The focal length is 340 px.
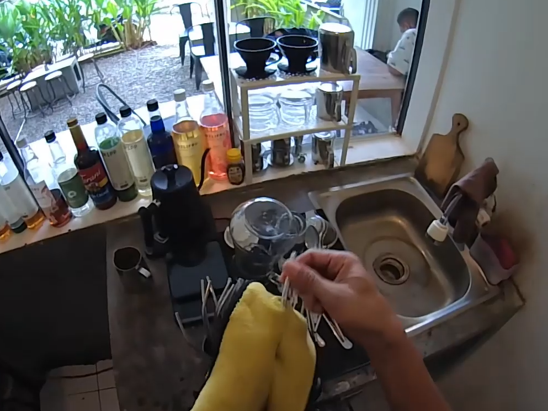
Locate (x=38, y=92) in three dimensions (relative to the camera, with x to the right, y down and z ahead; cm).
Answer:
(-276.5, -144.9, 317.7)

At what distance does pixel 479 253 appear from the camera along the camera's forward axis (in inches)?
30.83

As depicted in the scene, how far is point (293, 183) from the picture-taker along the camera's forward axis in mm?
980

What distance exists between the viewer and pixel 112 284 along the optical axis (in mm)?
720

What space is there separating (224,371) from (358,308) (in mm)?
148

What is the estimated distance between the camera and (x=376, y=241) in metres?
1.02

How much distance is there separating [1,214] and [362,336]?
3.281 ft

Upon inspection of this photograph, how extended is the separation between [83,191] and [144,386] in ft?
1.82

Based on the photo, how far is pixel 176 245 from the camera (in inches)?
33.33

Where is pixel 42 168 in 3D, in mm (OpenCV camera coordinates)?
(-1517, -290, 1852)

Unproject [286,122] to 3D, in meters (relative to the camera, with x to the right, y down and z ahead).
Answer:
(0.034, -0.225, 0.900)

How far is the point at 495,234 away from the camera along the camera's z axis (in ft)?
2.52

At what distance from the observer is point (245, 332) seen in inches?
12.32

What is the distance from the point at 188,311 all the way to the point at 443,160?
82.1 cm

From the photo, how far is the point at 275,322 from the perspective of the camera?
0.32 metres

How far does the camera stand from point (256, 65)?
758 mm
